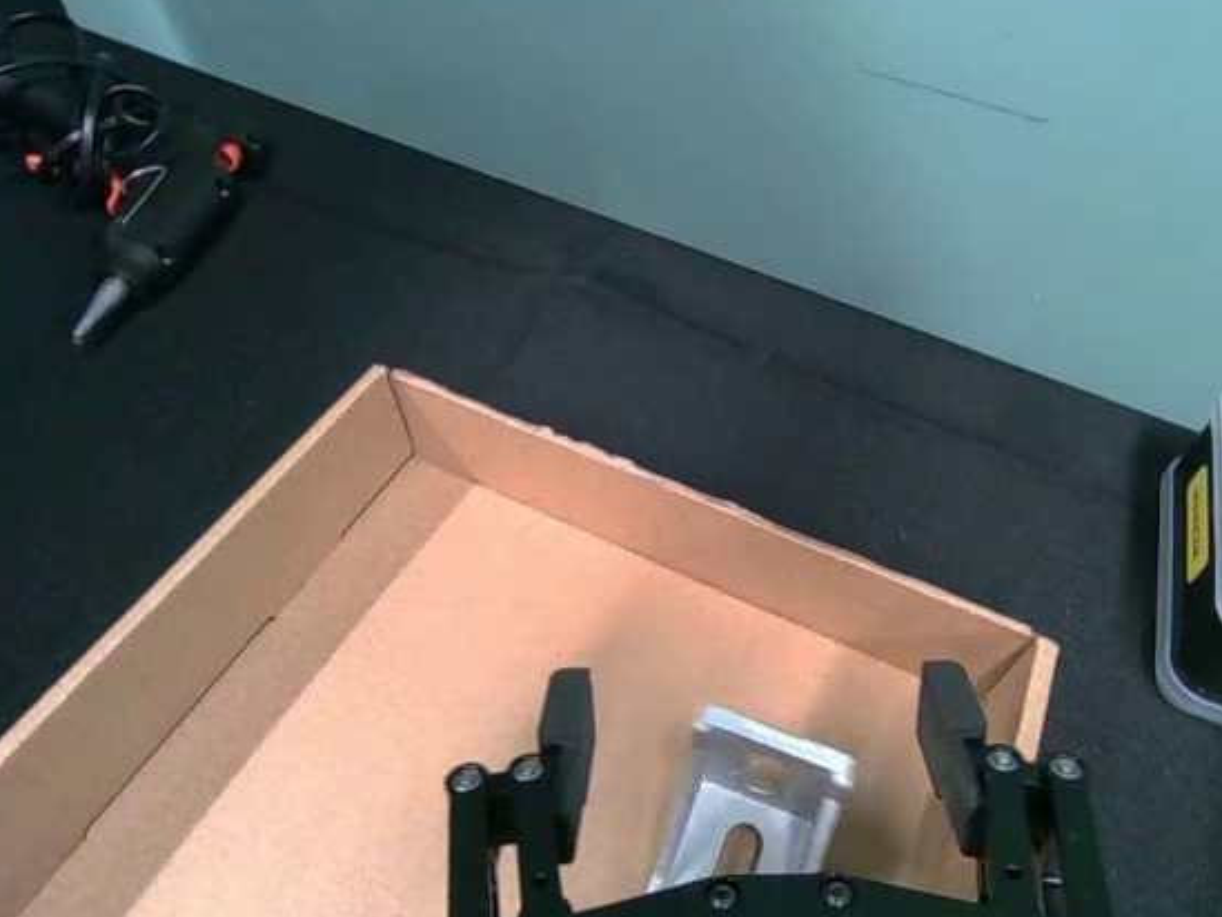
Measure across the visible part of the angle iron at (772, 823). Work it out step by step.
True span ≈ 3.7 cm
Edge pixels: (685, 798), (831, 840)
Apparent span = sqrt((831 - 685)^2 + (840 - 798)^2) = 152 px
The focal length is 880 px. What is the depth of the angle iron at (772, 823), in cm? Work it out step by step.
Depth = focal length * true span / apparent span = 880 * 3.7 / 152 = 21.4 cm
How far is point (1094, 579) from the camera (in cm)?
27.0
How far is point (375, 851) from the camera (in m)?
0.208
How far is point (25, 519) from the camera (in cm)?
26.3
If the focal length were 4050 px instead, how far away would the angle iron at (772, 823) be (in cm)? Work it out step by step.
Depth = focal length * true span / apparent span = 4050 * 3.7 / 152 = 98.6 cm
